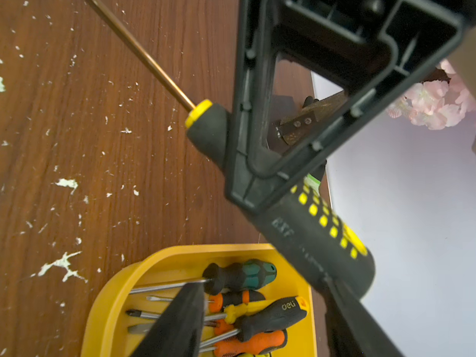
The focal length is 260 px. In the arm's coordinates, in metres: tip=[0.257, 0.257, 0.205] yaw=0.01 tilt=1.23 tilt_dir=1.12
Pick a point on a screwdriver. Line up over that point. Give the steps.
Screwdriver: at (312, 237)
Where the gripper would land: (255, 297)
Offset right in the picture ≈ 0.005 m
Offset up in the picture ≈ 0.018 m
Picture right, in the arm's axes = (cos(yaw), sin(yaw)) = (cos(0.01), sin(0.01)) = (1.000, 0.010)
Picture up, in the arm's axes = (-sin(yaw), cos(yaw)) = (-0.010, 1.000)
Move = offset right × picture right + offset up × picture up = 0.005 × (1.000, 0.010) + 0.018 × (-0.010, 1.000) = (0.005, 0.018) m
New position = tip + move = (0.257, 0.257) + (0.005, 0.018) = (0.262, 0.275) m
Distance to move = √(0.005² + 0.018²) = 0.019 m
Lined up before the move (within 0.02 m)? 0.019 < 0.02, so yes
